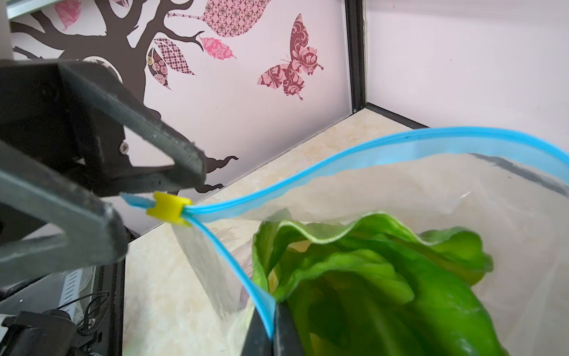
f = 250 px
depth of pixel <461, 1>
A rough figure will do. 43 centimeters
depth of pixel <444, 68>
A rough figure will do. 51 centimeters
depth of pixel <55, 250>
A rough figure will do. 7 centimeters
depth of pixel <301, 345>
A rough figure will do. 7 centimeters
